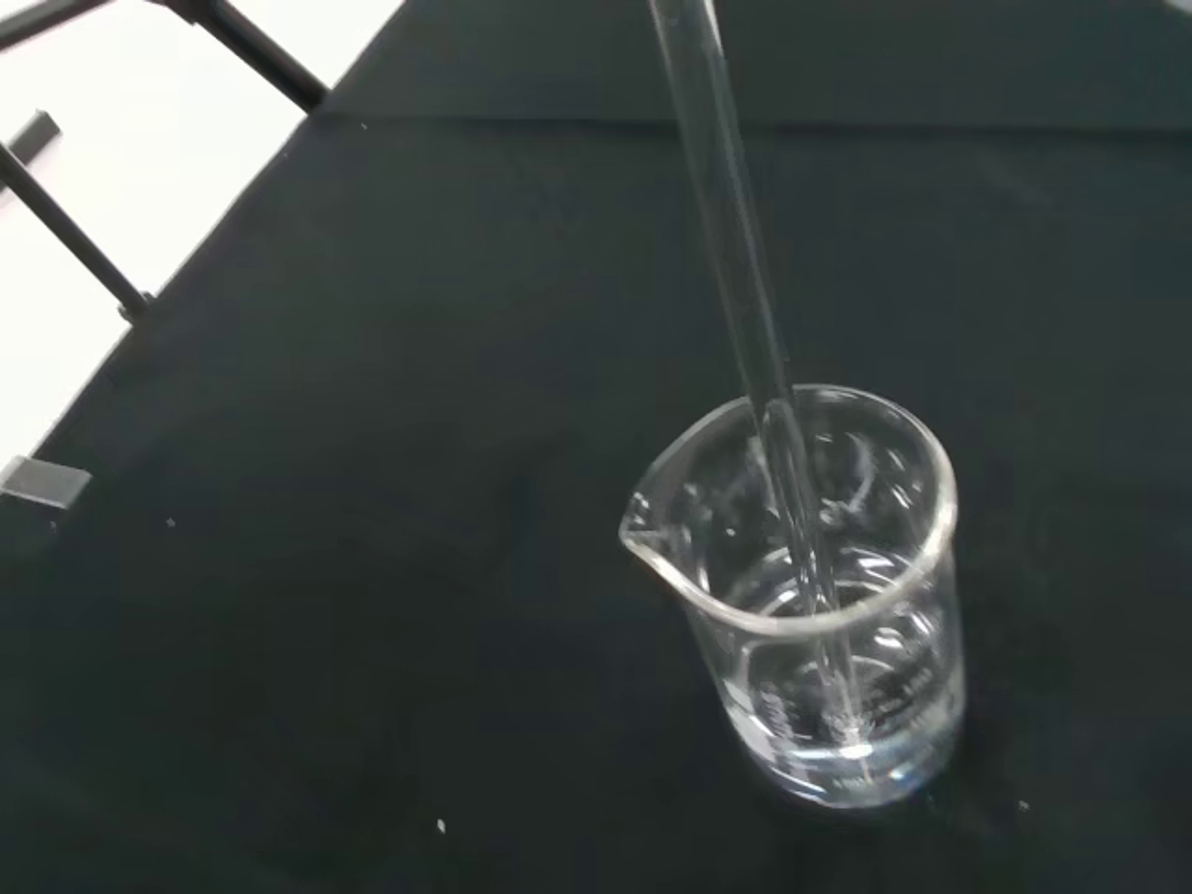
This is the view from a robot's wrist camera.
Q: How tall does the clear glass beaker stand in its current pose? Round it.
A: 0.10 meters.
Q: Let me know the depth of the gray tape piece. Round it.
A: 0.48 meters.
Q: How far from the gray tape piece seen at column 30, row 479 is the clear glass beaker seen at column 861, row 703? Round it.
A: 0.38 meters.
